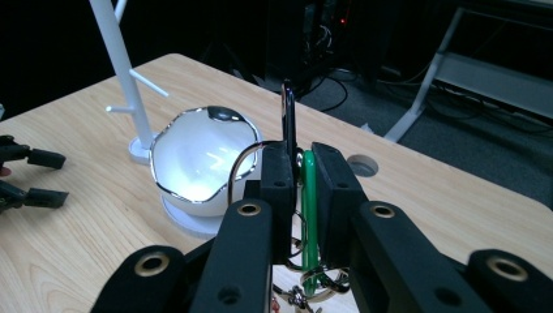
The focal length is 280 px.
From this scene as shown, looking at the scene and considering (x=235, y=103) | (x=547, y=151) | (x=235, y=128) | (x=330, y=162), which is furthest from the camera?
(x=547, y=151)

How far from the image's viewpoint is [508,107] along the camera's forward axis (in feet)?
5.672

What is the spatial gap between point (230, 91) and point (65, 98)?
318 millimetres

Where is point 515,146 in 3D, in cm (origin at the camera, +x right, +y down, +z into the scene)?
(129.4, -5.2, 151.7)

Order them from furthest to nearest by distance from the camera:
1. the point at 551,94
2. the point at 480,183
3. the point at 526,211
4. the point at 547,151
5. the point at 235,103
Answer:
1. the point at 547,151
2. the point at 551,94
3. the point at 235,103
4. the point at 480,183
5. the point at 526,211

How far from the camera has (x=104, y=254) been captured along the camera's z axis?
322 mm

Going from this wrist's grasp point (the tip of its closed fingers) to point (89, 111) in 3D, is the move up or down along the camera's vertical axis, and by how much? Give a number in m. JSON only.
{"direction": "up", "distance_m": 0.089}

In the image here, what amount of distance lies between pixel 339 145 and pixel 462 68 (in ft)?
4.314

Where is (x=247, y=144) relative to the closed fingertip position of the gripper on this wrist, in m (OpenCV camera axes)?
(-0.046, -0.022, 0.256)

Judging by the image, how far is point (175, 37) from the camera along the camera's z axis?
55.74 inches

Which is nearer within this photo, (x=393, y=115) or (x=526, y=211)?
(x=526, y=211)

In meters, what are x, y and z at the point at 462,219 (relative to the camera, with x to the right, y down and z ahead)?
(0.245, 0.083, 0.370)

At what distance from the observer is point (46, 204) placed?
34.5 cm

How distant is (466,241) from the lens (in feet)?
1.134

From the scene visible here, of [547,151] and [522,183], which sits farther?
[547,151]

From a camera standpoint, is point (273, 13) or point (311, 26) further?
point (311, 26)

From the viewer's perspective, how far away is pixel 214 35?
153.7cm

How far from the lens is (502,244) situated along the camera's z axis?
0.345m

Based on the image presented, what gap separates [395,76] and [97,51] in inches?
70.63

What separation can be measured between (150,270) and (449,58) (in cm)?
170.2

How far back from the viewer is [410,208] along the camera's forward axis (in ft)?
1.249

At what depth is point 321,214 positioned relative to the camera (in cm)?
8.7

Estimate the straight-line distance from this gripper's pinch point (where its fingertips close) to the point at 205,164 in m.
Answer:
0.282

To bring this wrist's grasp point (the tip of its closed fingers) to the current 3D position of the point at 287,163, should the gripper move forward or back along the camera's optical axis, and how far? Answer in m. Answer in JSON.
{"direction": "back", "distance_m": 0.019}

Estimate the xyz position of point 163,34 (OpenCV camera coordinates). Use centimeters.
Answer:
(-53.8, -58.4, 135.2)

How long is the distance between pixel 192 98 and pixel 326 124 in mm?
268

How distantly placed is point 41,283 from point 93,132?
25.9cm
